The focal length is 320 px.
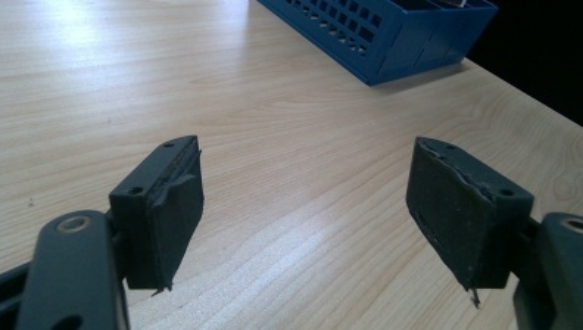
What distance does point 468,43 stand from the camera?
0.48 m

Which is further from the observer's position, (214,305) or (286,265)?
(286,265)

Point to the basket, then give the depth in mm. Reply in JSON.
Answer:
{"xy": [384, 30], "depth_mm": 342}

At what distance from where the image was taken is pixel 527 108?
0.46m

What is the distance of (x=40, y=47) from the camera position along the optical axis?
270 mm

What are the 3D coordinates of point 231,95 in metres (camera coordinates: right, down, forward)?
(-0.055, -0.065, 0.295)

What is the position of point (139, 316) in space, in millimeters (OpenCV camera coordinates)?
(-74, 73, 153)

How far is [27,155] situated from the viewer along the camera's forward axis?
196 mm

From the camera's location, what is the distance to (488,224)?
0.07 meters

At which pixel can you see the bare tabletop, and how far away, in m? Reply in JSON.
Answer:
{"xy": [283, 133], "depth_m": 0.276}

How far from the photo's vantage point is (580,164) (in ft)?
1.25

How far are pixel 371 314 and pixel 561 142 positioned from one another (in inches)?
15.46

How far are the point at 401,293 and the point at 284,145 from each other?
139 mm

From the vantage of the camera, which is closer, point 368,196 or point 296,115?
point 368,196

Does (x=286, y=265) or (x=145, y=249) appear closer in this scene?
(x=145, y=249)

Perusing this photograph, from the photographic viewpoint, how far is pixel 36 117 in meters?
0.22

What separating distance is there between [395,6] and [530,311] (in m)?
0.33

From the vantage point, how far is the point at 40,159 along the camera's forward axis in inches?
7.72
